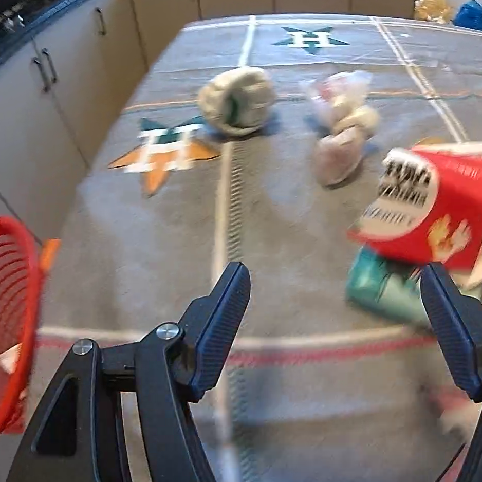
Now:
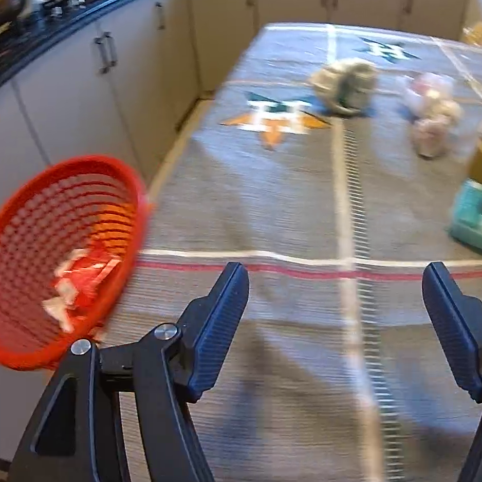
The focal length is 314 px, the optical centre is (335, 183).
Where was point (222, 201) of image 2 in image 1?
[99, 269]
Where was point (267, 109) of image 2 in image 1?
[157, 140]
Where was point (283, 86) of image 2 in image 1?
[181, 104]
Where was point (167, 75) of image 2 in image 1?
[114, 81]
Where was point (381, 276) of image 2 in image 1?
[258, 360]
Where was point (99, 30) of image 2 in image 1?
[36, 48]
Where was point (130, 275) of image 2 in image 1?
[32, 355]
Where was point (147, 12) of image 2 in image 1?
[86, 20]
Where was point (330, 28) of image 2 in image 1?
[251, 20]
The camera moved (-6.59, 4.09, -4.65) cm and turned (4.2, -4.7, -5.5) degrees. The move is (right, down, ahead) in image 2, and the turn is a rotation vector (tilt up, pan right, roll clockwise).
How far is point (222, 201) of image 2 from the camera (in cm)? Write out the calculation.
Same point in image 1: (99, 269)
Lens distortion: too large to triangulate
Estimated depth ≈ 21.1 cm
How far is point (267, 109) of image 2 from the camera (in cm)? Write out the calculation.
Same point in image 1: (157, 140)
Lens distortion: too large to triangulate
Estimated depth ≈ 30.8 cm
